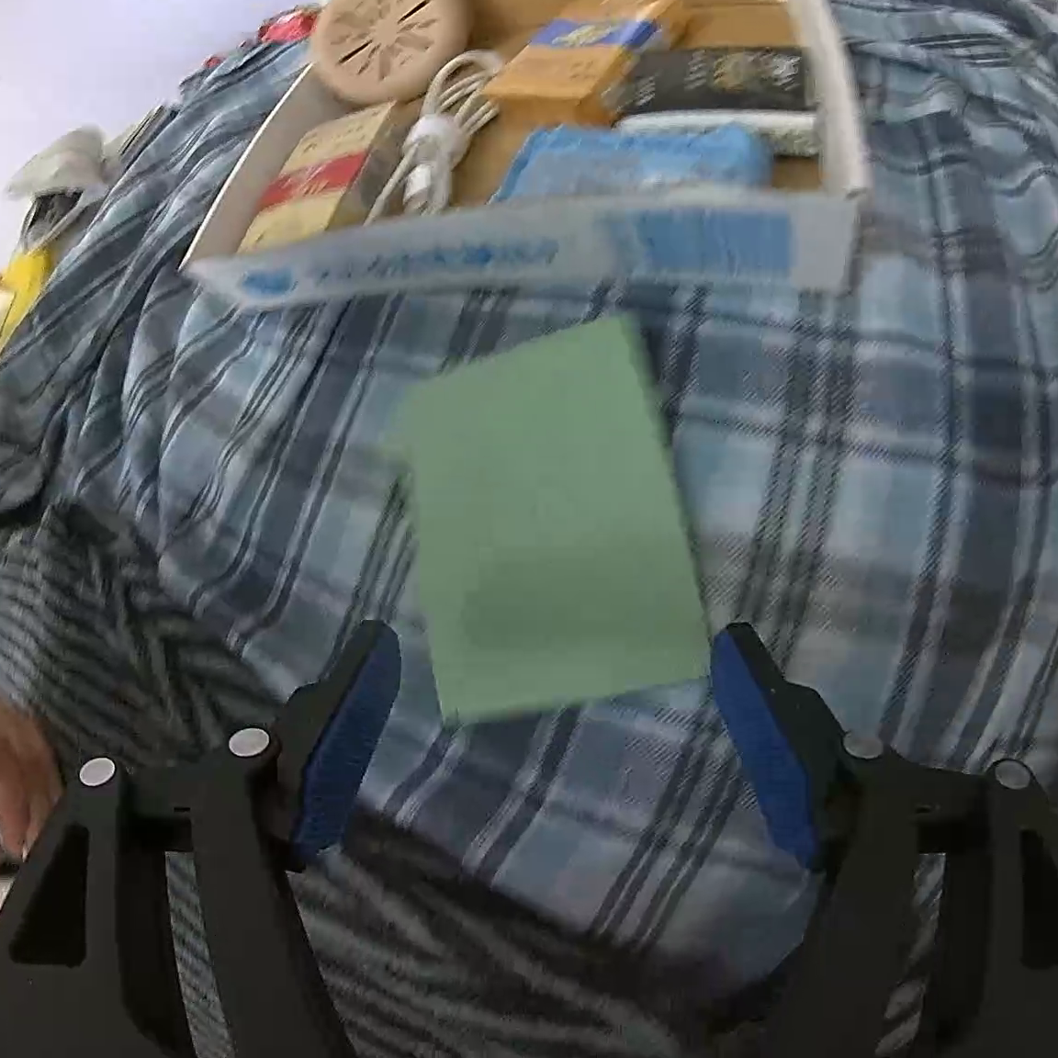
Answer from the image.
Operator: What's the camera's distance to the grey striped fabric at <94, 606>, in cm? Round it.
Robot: 17 centimeters.
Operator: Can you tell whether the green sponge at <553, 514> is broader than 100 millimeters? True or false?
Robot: false
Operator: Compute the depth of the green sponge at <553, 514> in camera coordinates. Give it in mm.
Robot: It's about 136 millimeters away.
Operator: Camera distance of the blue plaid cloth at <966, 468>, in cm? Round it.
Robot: Depth: 11 centimeters.
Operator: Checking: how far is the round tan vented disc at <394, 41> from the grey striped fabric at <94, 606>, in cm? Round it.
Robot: Close to 29 centimeters.
